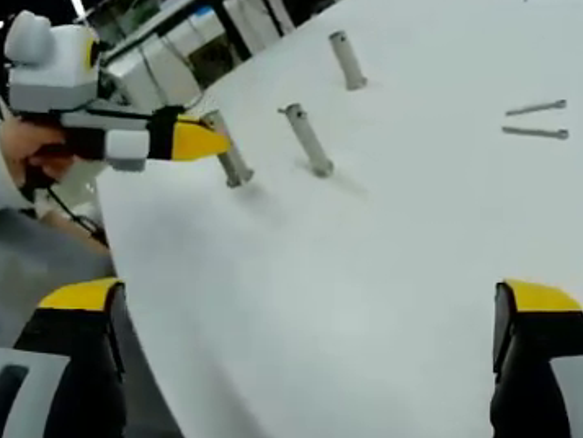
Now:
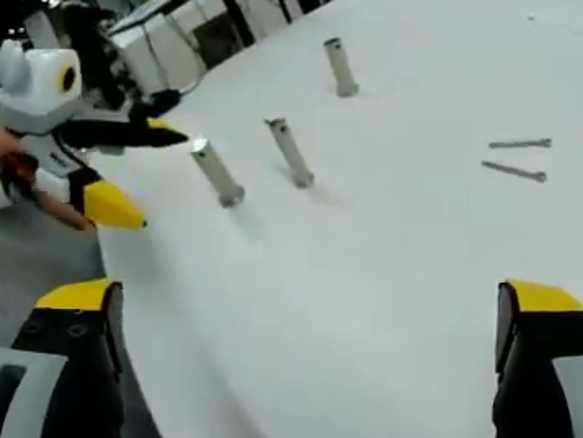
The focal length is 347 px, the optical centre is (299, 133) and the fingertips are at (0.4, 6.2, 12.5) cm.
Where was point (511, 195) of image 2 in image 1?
[530, 160]
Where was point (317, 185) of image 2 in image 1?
[337, 173]
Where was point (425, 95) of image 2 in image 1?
[434, 77]
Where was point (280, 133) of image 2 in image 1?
[296, 118]
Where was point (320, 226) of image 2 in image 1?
[338, 214]
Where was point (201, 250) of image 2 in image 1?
[220, 246]
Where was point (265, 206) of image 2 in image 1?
[283, 197]
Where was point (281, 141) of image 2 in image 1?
[298, 128]
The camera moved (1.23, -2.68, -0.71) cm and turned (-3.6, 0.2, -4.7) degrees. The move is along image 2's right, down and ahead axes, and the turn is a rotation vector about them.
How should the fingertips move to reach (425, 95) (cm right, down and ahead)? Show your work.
Same point in image 1: (434, 77)
Lens distortion: small
With the camera's turn undone = (434, 77) rotated by (3.6, -0.2, 4.7) degrees = (439, 66)
Shift in y = 66 - 95 = -29 px
Pixels from centre = 66 - 133 = -67 px
Depth = (focal length * move down - pixels from centre * move ahead) / shift = (347 * (-2.68) - (-67) * (-0.71)) / (-29) = (-929.96 - 47.57) / (-29) = -977.53 / (-29) = 33.7 cm
Right of the camera ~ 12.8 cm
Down from the camera ~ -3.9 cm
Offset = (right, down, depth) - fingertips = (12.8, -3.9, 33.7) - (0.4, 6.2, 12.5) = (12.4, -10.1, 21.2) cm
Would closing now pinch that exact spot? no
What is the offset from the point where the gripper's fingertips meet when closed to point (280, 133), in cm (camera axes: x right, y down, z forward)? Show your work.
Same point in image 1: (296, 118)
Lens distortion: small
With the camera's turn undone = (296, 118) rotated by (3.6, -0.2, 4.7) degrees = (297, 96)
Shift in y = 96 - 133 = -37 px
Pixels from centre = 96 - 133 = -37 px
Depth = (focal length * move down - pixels from centre * move ahead) / shift = (347 * (-2.68) - (-37) * (-0.71)) / (-37) = (-929.96 - 26.27) / (-37) = -956.23 / (-37) = 25.8 cm
Right of the camera = (x - centre x) * depth / focal length = (280 - 299) * 25.8 / 347 = -1.4 cm
Down from the camera = (y - centre y) * depth / focal length = (133 - 133) * 25.8 / 347 = 0.0 cm
Offset = (right, down, depth) - fingertips = (-1.4, 0.0, 25.8) - (0.4, 6.2, 12.5) = (-1.8, -6.2, 13.3) cm
Would closing now pinch that exact spot? no
